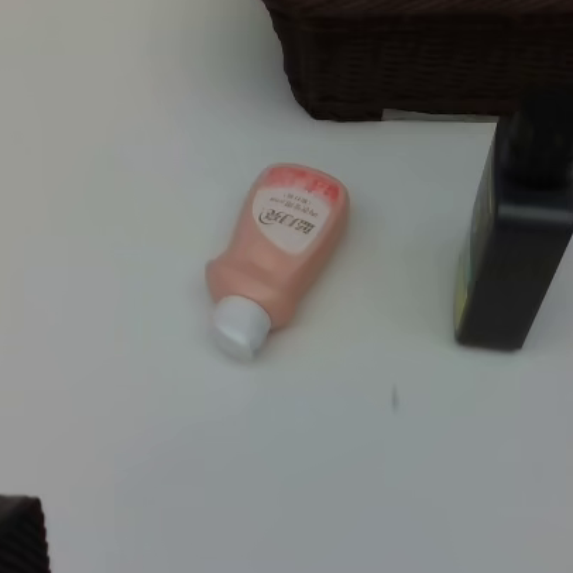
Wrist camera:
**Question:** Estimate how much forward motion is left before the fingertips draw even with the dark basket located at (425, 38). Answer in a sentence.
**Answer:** Counting only the direction the gripper points, the dark basket located at (425, 38) is ahead of the jaw tips by 38.6 cm.

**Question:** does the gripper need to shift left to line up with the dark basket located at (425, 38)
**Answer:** No

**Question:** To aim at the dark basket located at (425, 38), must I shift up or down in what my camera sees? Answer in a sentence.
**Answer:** To point straight at the dark basket located at (425, 38), the robot's hand shifts in its camera picture up.

